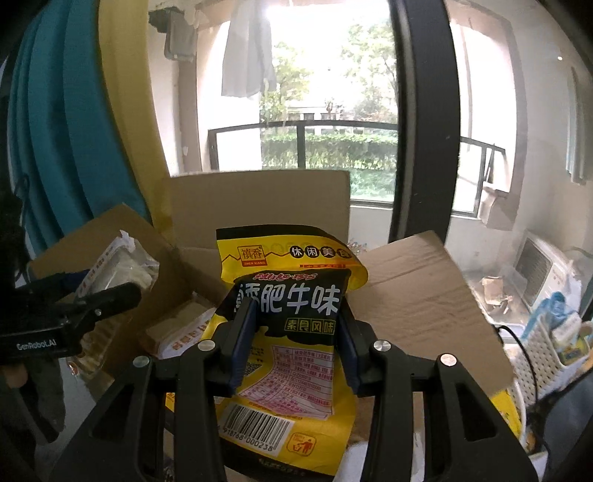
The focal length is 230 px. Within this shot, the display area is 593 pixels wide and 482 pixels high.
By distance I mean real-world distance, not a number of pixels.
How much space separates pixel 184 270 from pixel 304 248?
0.293 meters

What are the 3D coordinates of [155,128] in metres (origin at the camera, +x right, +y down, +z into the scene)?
(-0.190, -0.157, 0.244)

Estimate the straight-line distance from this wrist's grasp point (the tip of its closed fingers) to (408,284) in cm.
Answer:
12.1

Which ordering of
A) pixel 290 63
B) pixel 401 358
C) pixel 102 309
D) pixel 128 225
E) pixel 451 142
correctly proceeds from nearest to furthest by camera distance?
pixel 401 358 < pixel 102 309 < pixel 451 142 < pixel 128 225 < pixel 290 63

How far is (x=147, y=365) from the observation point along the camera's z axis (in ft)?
0.198

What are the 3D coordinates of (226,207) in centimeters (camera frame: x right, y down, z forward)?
(-9.2, -4.8, 30.3)

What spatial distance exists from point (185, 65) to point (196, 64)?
103 millimetres

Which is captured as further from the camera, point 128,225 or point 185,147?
point 185,147

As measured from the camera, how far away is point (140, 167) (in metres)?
0.262

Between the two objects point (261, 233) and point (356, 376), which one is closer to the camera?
point (356, 376)

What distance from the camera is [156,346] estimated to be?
0.221m

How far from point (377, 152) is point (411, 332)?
5.377ft

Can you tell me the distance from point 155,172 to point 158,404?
314 millimetres

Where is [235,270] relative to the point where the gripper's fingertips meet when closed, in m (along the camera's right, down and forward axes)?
(-0.038, -0.019, 0.013)

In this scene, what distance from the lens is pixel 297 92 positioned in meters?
1.394

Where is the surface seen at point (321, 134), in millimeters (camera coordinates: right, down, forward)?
(205, -789, 1531)

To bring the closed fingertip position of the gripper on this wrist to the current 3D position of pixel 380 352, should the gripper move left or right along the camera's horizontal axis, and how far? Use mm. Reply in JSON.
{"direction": "right", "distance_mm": 30}

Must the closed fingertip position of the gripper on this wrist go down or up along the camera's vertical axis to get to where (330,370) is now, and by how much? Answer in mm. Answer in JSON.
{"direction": "down", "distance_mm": 20}

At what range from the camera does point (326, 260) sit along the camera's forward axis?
0.129 meters

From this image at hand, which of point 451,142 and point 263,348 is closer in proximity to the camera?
point 263,348

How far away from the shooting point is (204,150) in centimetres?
166.8

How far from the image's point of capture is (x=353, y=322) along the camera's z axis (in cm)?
9.4

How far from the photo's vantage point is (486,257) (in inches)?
58.80

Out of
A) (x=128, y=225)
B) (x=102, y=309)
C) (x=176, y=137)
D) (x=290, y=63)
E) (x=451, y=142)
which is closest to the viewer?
(x=102, y=309)

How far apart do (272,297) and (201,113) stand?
74.56 inches

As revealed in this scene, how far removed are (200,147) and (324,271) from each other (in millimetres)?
1850

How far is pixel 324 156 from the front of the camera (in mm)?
1609
